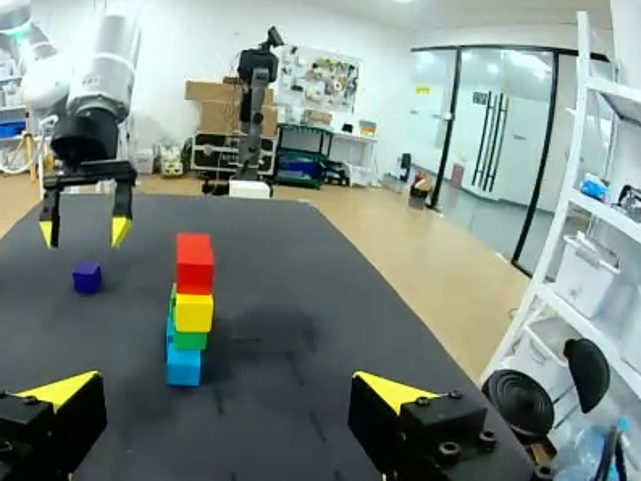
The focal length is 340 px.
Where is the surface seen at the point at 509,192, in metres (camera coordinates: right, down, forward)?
(2.162, -0.542, 3.405)

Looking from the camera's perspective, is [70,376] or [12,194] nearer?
[70,376]

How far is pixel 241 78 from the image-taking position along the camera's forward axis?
2451 millimetres

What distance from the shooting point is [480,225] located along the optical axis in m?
3.80

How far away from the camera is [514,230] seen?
3325 millimetres

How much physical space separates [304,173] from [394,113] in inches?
73.99

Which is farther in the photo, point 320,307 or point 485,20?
point 485,20

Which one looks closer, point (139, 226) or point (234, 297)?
point (234, 297)

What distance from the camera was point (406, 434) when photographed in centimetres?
7.0

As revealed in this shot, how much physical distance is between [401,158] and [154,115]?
364.4cm

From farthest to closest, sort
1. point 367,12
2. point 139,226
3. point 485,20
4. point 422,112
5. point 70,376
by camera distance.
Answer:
point 422,112, point 367,12, point 485,20, point 139,226, point 70,376

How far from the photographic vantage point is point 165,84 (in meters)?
3.71

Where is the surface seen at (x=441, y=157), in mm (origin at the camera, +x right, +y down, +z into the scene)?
(1705, -1128, 4413)

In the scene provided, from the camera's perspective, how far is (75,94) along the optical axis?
338mm

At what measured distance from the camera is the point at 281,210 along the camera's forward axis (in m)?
0.81

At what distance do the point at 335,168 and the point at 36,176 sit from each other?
3.83m

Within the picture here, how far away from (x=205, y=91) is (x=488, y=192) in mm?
3559

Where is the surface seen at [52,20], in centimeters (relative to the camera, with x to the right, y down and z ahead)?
(-315.2, -298.7, 266.2)

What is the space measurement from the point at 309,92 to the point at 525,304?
399.4 cm

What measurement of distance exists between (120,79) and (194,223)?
1.068 ft

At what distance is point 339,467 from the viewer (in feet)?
0.78

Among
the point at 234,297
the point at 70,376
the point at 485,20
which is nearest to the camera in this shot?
the point at 70,376

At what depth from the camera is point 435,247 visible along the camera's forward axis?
313.3cm
